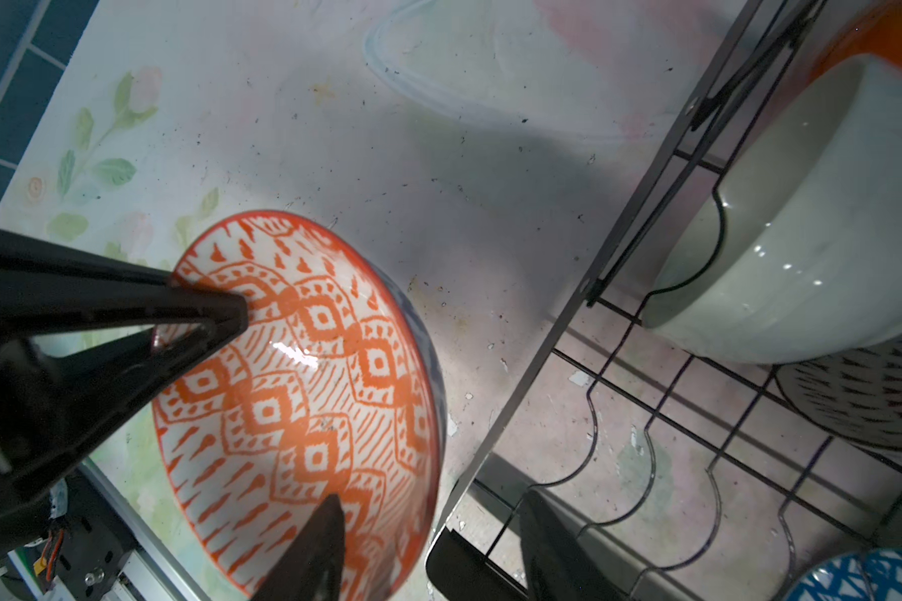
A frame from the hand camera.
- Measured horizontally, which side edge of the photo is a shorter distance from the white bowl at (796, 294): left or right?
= right
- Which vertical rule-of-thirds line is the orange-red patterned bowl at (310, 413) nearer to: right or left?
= left
